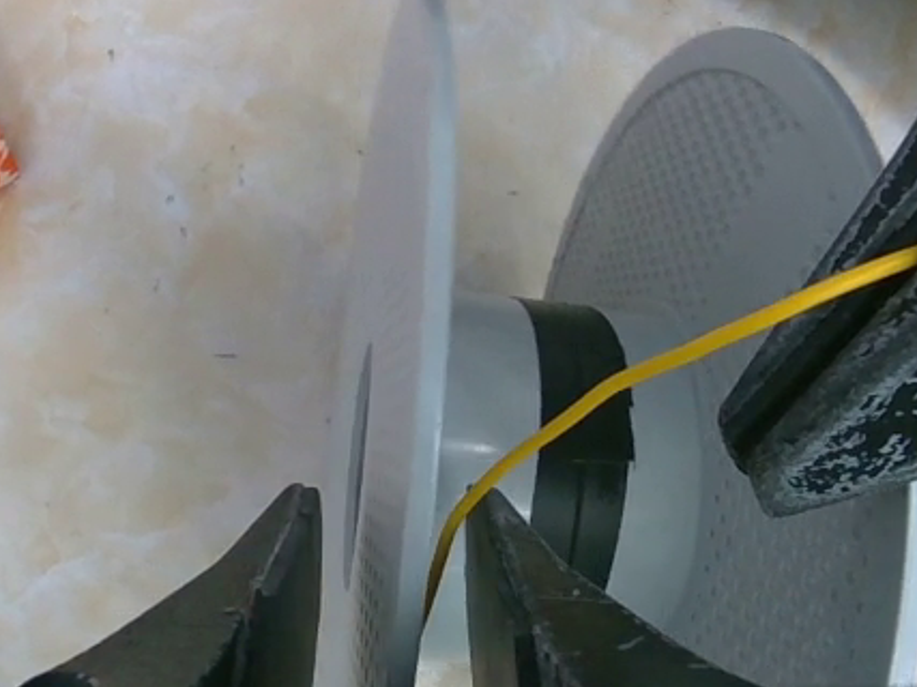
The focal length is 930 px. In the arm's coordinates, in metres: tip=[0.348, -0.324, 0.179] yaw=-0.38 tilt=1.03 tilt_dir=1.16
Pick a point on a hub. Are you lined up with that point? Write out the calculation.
Hub: at (499, 391)
Where the gripper would land if lowered straight down: (393, 511)
Error right in the image ≈ 0.022 m
Error up in the image ≈ 0.024 m
Image right, in the arm's axes = (cos(yaw), sin(yaw)) = (cos(-0.38), sin(-0.38)) = (0.929, -0.371)
Image up, in the arm's axes = (-sin(yaw), cos(yaw)) = (0.371, 0.929)
Move = error right · image right + error up · image up = 0.022 · (0.929, -0.371) + 0.024 · (0.371, 0.929) = (0.029, 0.014) m
Target = tip + move = (0.348, -0.324) + (0.029, 0.014) = (0.377, -0.310) m
Length of the move = √(0.029² + 0.014²) = 0.032 m
Lined up (within 0.02 m)? 0.032 ≥ 0.02, so no
